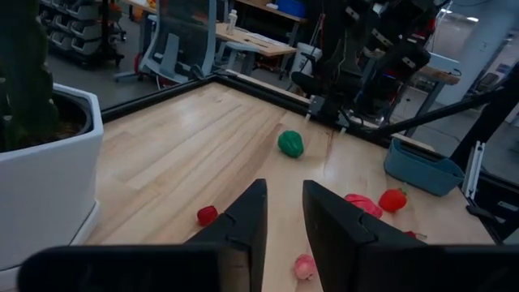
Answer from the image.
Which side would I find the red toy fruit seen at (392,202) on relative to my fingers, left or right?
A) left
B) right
B
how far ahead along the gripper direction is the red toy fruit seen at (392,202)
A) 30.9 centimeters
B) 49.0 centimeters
A
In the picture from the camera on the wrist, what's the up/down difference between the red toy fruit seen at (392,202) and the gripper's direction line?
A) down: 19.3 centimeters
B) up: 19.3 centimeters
A
